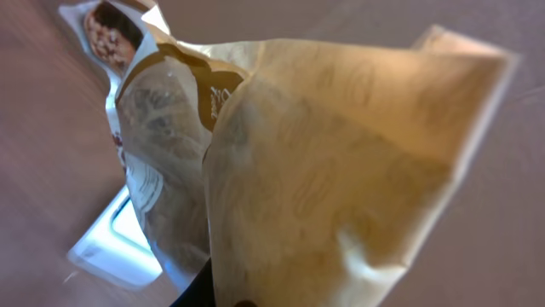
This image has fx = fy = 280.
How far from the camera would you say the point at (28, 48) is? -> The point at (28, 48) sits about 0.364 m away.
distance from camera to the point at (499, 204)? -> 0.246 m, roughly.
Is the camera more than 0.7 m away from the point at (46, 257)? Write 1 for yes and 0 for no. -> 0
I'd like the distance from the camera to the point at (14, 244). -> It's 0.272 m away.
Find the depth of the point at (77, 55). -> It's about 0.406 m away.
Guess how far the point at (25, 81) is from the lens. -> That's 0.344 m.
Estimate how far from the lens the point at (205, 26) is. -> Close to 0.299 m.
